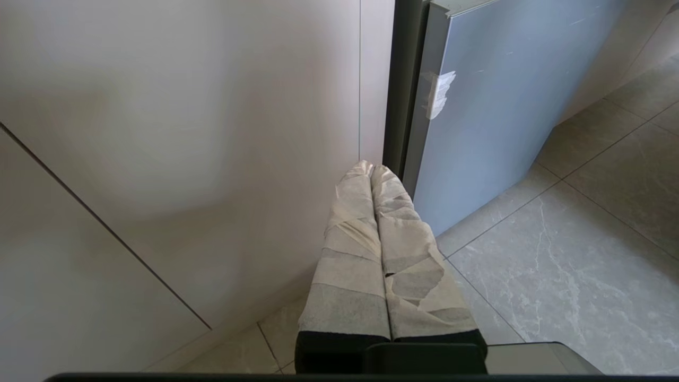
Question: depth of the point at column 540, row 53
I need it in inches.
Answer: 29.0

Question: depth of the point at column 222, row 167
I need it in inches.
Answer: 21.6

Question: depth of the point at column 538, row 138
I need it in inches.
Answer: 42.8

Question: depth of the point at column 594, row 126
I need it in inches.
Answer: 58.3

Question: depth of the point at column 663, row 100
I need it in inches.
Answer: 61.7

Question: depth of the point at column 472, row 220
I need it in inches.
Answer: 48.2

